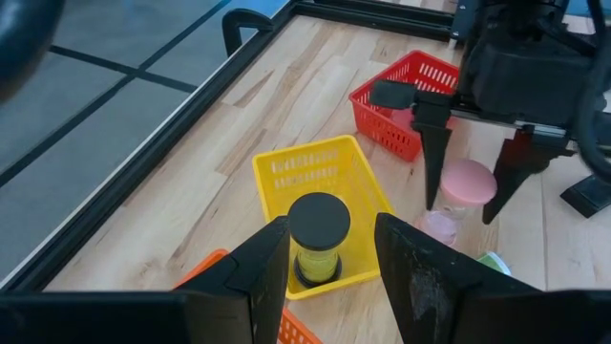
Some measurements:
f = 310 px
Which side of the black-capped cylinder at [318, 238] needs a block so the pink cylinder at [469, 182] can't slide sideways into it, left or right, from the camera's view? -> right
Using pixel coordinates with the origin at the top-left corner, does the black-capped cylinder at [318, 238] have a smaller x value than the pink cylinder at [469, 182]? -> yes
